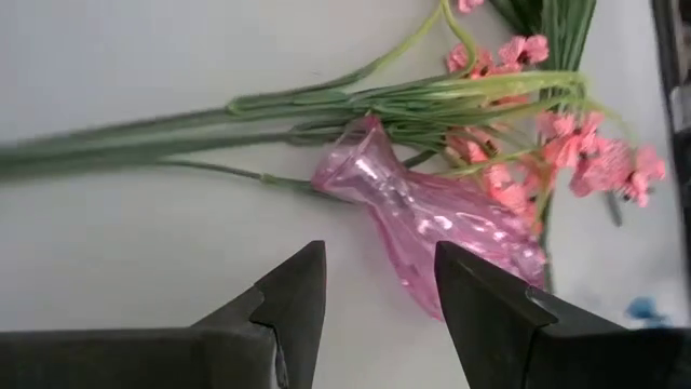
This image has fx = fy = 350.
1. Could you work out how the purple vase at (428, 209) must move to reach the pink blossom at (526, 50), in terms of the camera's left/right, up/down and forward/back? (in cm) Round it.
right: 7 centimeters, up: 9 centimeters and forward: 7 centimeters
2. Based on the photo, is the pink blossom at (526, 50) too wide to grip with fingers that open to 3 centimeters?
no
